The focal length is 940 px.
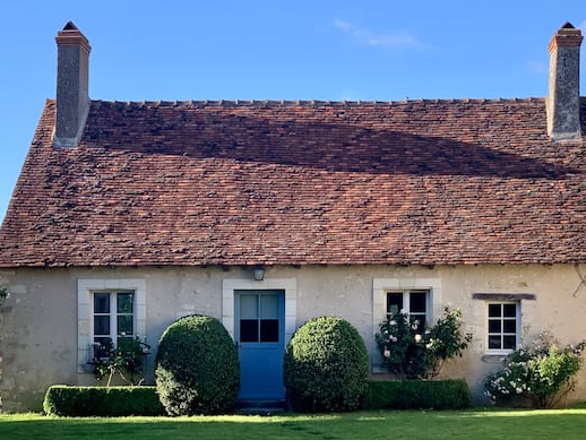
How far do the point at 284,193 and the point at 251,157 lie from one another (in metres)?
1.22

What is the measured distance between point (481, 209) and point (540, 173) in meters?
1.56

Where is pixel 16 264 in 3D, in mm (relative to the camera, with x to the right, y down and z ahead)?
(-4874, 777, 16647)

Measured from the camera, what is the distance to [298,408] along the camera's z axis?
15.9m

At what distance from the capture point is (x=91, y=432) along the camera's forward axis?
13.4 meters

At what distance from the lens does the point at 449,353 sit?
1655 centimetres

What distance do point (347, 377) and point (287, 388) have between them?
3.71ft

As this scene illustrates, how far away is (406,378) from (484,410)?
1462 mm

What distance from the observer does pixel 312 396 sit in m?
15.4

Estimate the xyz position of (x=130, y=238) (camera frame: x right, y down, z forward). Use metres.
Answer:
(-2.94, 0.33, 17.12)

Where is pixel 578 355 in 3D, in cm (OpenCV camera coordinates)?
(506, 241, 1671)

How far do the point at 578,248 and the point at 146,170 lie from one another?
8.26 metres

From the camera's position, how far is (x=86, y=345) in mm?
16854

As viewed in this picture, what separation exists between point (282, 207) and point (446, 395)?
4.58 meters

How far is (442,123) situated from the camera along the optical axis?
19.4m

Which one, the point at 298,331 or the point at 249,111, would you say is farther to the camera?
the point at 249,111

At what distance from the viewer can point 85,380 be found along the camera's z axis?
1684 cm

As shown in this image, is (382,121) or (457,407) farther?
(382,121)

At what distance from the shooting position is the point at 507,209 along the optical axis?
695 inches

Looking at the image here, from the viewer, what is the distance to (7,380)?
665 inches

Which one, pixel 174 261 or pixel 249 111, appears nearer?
pixel 174 261
